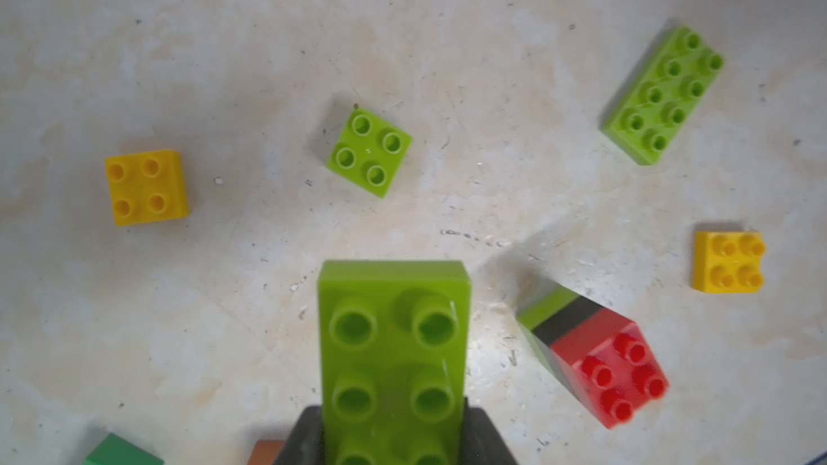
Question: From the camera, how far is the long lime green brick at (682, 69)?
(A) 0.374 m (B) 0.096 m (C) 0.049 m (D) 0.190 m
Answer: (D) 0.190 m

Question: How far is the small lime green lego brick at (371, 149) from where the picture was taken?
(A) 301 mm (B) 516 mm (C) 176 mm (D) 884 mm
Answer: (C) 176 mm

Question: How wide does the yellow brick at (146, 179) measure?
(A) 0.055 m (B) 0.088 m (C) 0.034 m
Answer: (C) 0.034 m

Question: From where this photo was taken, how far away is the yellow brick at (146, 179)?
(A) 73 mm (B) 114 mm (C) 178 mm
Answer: (C) 178 mm

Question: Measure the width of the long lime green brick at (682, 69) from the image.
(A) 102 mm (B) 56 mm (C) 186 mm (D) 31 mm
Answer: (D) 31 mm

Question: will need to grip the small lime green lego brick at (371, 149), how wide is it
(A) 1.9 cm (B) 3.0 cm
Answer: (B) 3.0 cm

